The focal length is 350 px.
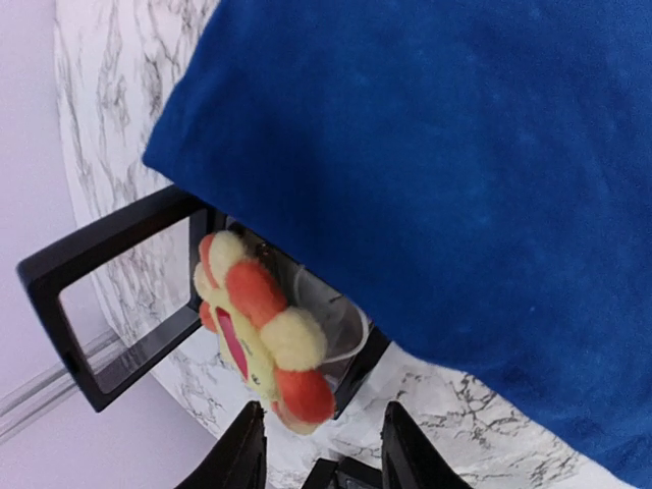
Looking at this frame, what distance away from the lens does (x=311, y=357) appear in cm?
8.0

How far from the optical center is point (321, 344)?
8.0 centimetres

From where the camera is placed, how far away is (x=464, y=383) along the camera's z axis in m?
0.09

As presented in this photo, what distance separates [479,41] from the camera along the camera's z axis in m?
0.05

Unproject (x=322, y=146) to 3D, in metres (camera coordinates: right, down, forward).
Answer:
(0.000, -0.021, 0.077)

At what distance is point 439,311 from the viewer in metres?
0.07

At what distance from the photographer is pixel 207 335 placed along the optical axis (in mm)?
179

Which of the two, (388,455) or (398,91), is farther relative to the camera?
(388,455)

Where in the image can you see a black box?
(61,295)

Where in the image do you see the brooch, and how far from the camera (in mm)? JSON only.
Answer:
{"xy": [260, 337], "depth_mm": 85}

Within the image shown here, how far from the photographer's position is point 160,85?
0.383 feet

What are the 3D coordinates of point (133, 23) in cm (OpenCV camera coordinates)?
(-8.0, -9.1, 11.2)

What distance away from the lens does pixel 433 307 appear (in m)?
0.07

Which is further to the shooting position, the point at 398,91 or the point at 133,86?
the point at 133,86

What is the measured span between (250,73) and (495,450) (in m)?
0.14

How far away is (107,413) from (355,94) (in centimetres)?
41.2

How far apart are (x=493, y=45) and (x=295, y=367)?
8.2 centimetres

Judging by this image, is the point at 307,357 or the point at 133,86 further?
the point at 133,86

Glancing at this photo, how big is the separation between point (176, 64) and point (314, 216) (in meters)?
0.08
